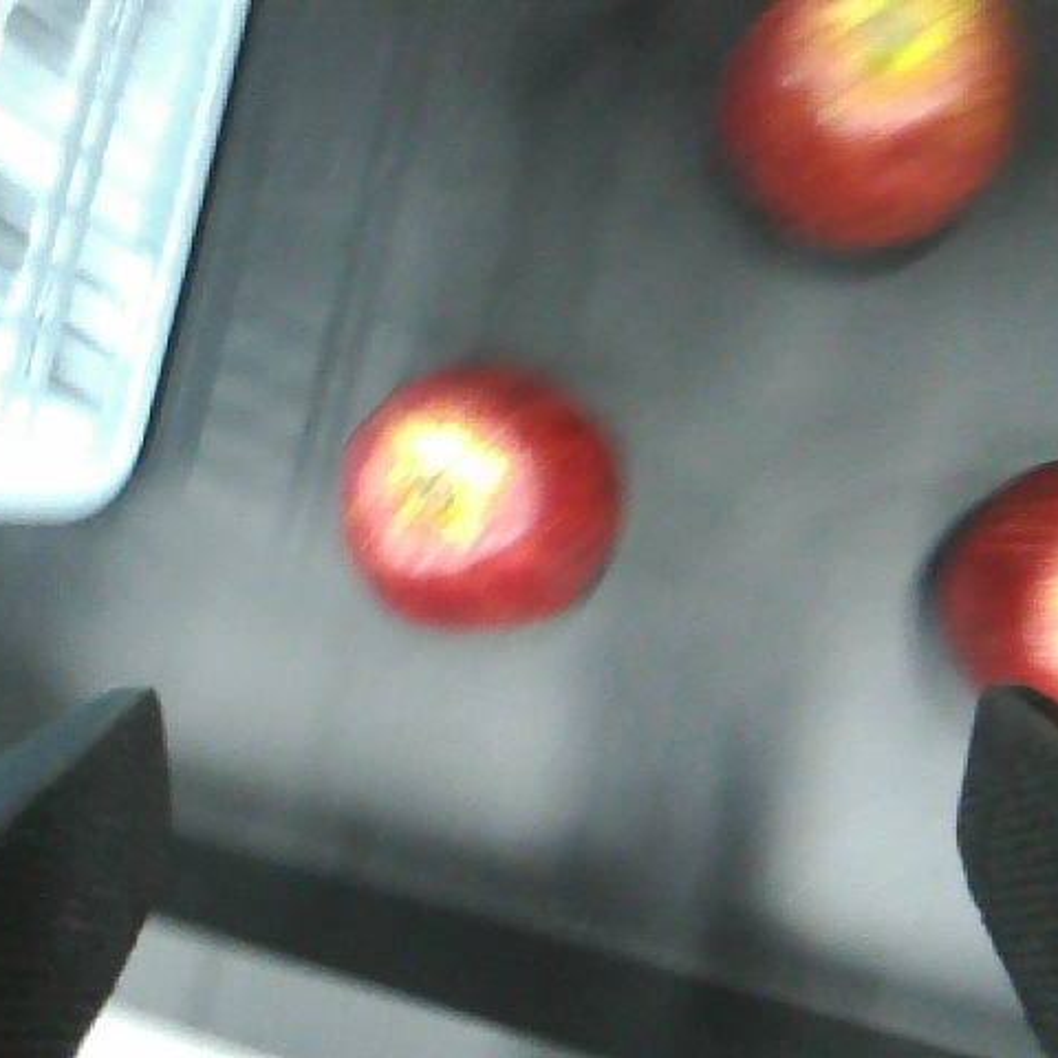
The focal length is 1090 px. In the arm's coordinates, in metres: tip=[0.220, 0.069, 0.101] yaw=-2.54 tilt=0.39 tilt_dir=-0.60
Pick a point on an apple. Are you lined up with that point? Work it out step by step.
Apple: at (483, 494)
Spot straight below the gripper: (657, 597)
Gap right in the picture: about -0.036 m
Gap up in the picture: about 0.030 m
Picture right, in the arm's axes = (cos(yaw), sin(yaw)) = (cos(-2.54), sin(-2.54)) = (-0.824, -0.566)
Picture up, in the arm's axes = (-sin(yaw), cos(yaw)) = (0.566, -0.824)
Move = gap right * picture right + gap up * picture up = -0.036 * (-0.824, -0.566) + 0.030 * (0.566, -0.824) = (0.047, -0.004) m
Target = tip + move = (0.220, 0.069) + (0.047, -0.004) = (0.267, 0.065) m
Distance to move = sqrt(0.047^2 + (-0.004)^2) = 0.047 m
Lined up (within 0.02 m)? 0.047 >= 0.02, so no
